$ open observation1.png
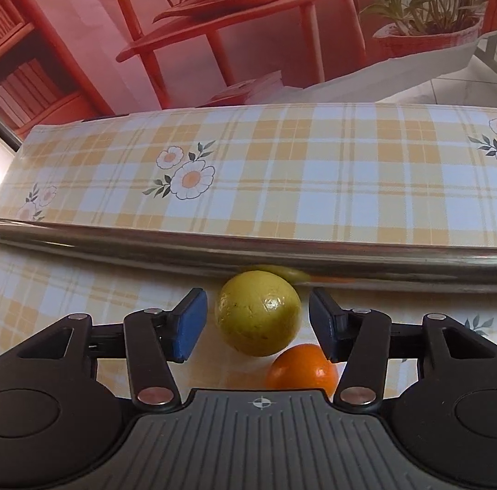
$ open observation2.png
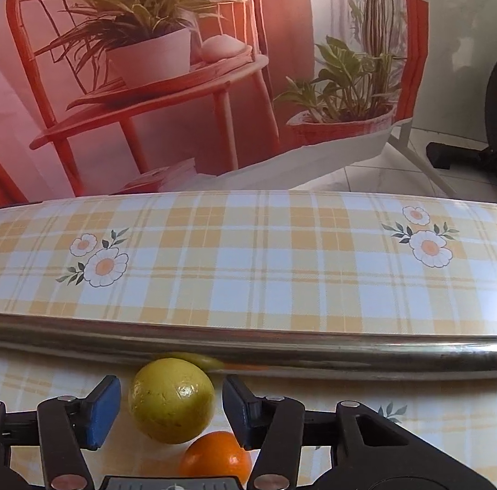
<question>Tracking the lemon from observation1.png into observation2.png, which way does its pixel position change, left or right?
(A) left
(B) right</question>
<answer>A</answer>
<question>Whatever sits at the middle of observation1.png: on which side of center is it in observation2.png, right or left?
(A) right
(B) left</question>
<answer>B</answer>
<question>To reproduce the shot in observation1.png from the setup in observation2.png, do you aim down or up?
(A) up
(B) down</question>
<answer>B</answer>
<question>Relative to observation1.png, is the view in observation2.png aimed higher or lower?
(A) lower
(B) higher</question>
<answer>B</answer>
